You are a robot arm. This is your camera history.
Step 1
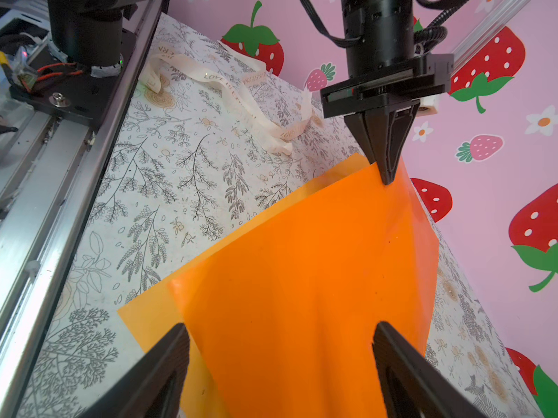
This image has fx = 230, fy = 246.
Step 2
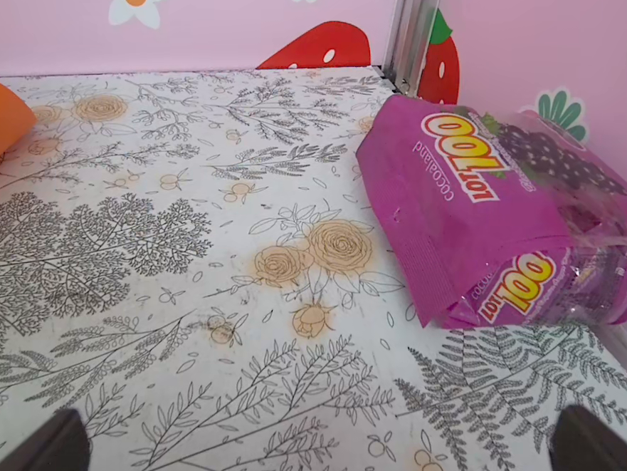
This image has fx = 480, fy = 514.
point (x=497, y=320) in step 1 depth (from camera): 0.52 meters
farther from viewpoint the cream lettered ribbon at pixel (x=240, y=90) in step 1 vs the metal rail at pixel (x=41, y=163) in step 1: the cream lettered ribbon
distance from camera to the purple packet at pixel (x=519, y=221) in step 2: 0.23 meters
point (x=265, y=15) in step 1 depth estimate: 0.53 meters
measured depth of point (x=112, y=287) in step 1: 0.19 meters
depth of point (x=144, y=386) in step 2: 0.22 meters
